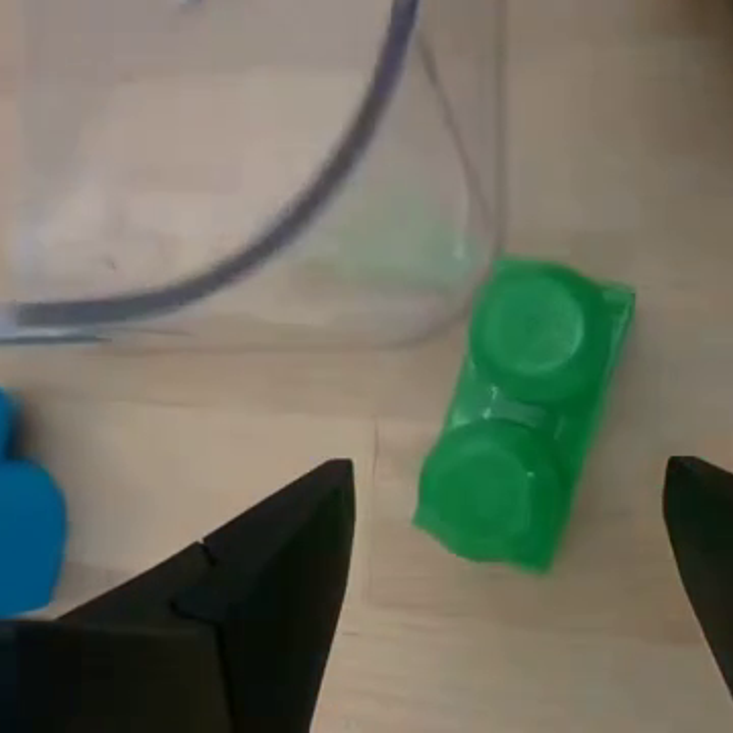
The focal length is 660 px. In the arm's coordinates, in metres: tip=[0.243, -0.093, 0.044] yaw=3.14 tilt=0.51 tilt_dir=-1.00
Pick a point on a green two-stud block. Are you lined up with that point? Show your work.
Green two-stud block: pixel (522, 410)
Where the gripper would land: (522, 474)
Offset right in the image ≈ -0.001 m
Offset up in the image ≈ 0.012 m
Image right, in the arm's axes = (cos(yaw), sin(yaw)) = (cos(3.14), sin(3.14)) = (-1.000, 0.002)
Image up, in the arm's axes = (-sin(yaw), cos(yaw)) = (-0.002, -1.000)
Move = offset right × image right + offset up × image up = -0.001 × (-1.000, 0.002) + 0.012 × (-0.002, -1.000) = (0.001, -0.012) m
Goal = tip + move = (0.243, -0.093) + (0.001, -0.012) = (0.244, -0.105) m
Distance to move = √(0.001² + (-0.012)²) = 0.012 m
Lined up (within 0.02 m)? 0.012 < 0.02, so yes
